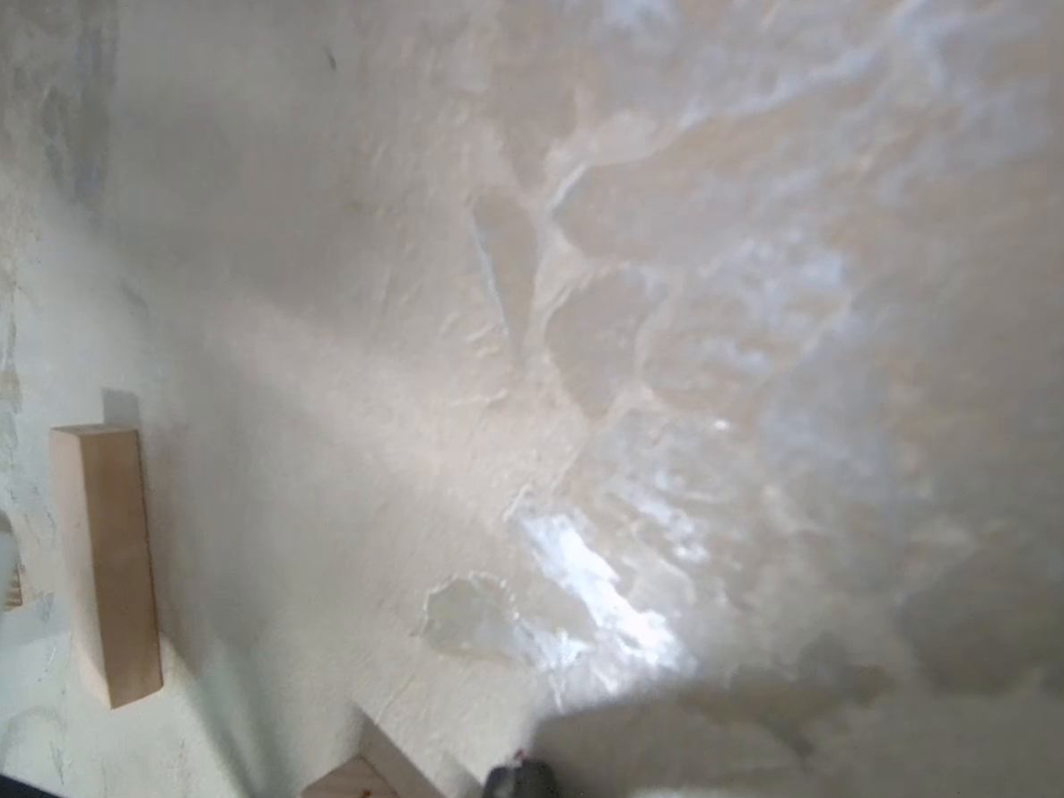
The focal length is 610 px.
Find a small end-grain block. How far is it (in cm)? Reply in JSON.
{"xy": [96, 454], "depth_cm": 16.5}
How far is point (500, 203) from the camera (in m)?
0.088
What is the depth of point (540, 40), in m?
0.081
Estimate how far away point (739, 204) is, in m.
0.068
